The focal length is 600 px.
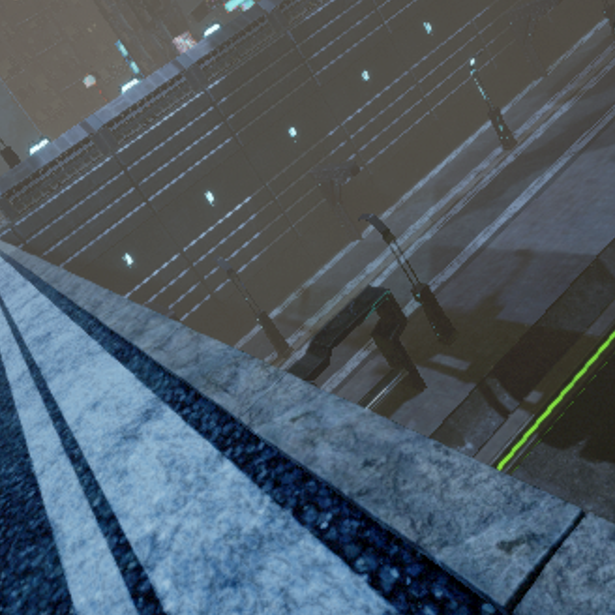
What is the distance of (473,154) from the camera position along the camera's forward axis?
36.9 m

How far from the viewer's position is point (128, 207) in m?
28.4

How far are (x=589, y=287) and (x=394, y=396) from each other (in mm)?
7725

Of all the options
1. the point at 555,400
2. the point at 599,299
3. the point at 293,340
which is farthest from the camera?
the point at 293,340

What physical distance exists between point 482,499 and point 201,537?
90cm

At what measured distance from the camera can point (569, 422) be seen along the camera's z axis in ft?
64.6

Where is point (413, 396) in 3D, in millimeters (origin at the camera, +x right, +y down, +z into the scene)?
(3401, 2910, 22137)

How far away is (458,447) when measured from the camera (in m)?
20.3

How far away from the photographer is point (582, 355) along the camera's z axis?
67.2 ft

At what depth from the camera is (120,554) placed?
2.12 metres

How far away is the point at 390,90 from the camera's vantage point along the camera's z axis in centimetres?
3579

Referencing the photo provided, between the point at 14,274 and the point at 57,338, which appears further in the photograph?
the point at 14,274

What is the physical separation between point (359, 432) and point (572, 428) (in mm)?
19143

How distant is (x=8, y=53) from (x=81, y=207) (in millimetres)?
41331

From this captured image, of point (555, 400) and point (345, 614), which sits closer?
point (345, 614)

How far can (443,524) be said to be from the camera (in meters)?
1.58

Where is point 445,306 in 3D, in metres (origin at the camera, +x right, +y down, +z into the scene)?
(5.26, -0.22, 25.60)

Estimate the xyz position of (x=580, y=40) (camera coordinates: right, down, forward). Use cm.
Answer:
(1837, -1871, 4355)

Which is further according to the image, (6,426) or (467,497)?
(6,426)

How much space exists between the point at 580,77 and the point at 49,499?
1651 inches

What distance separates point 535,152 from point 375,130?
8.44 meters

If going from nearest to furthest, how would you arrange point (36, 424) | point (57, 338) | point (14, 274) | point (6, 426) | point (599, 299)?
point (36, 424)
point (6, 426)
point (57, 338)
point (14, 274)
point (599, 299)

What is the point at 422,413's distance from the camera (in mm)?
21252
